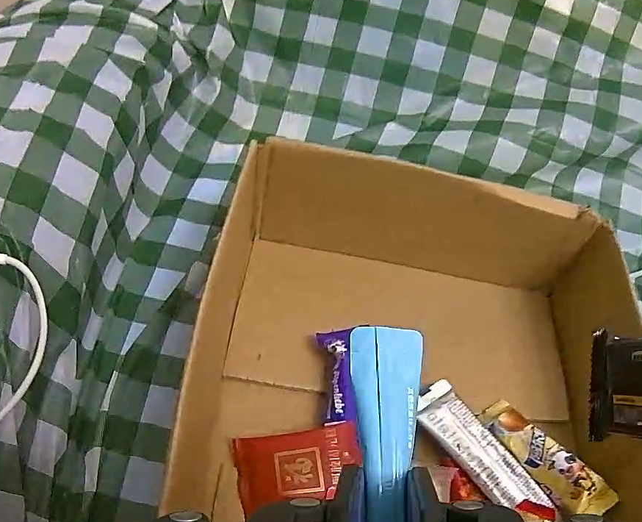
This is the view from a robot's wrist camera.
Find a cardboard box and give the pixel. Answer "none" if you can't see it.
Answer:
595,267
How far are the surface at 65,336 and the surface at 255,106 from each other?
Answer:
The segment joining the surface at 65,336 and the surface at 255,106 has a length of 352 millimetres.
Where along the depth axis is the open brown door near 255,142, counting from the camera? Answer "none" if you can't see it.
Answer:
none
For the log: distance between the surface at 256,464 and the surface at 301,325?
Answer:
A string stretched from the surface at 256,464 to the surface at 301,325 would measure 120 millimetres.
